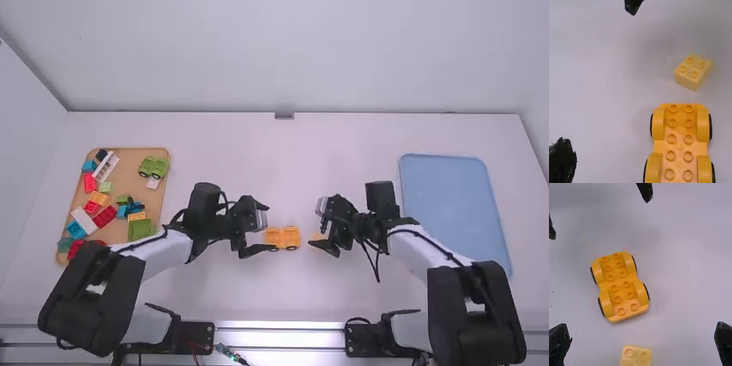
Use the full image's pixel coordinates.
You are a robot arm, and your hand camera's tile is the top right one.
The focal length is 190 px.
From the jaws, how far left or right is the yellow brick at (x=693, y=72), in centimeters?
3.5 to the right
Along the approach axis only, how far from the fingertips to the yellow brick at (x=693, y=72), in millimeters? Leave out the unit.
138
